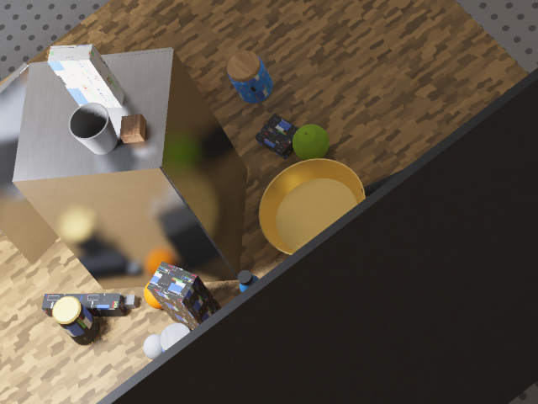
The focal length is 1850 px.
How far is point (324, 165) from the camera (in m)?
4.059
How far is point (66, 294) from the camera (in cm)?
407.9
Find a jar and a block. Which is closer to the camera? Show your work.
Jar: pixel (250, 77), depth ≈ 414.1 cm
Block: pixel (133, 128), depth ≈ 362.6 cm
Depths: 362.6 < 414.1
Closer to the camera: block
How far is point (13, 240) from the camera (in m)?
4.102
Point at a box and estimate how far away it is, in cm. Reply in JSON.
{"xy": [182, 295], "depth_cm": 384.6}
